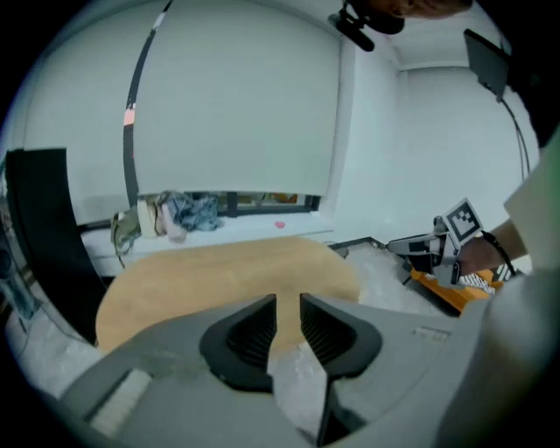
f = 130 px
> In terms of depth, which comes first from the camera: the surface at (x=233, y=206) or the surface at (x=367, y=225)?
the surface at (x=233, y=206)
> Locate the table with one point.
(x=228, y=272)
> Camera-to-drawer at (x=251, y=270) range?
drawer not visible
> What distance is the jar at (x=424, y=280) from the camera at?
can't see any jar
